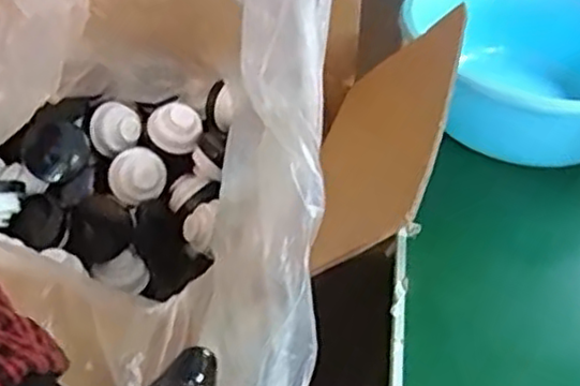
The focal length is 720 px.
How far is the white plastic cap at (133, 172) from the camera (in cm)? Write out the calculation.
Edge pixels: (107, 175), (167, 175)
Physical size: about 7.6 cm
Size in the image = 167 - 107 = 60 px
Depth = focal length * physical size / size in the image = 720 * 7.6 / 60 = 91.2 cm
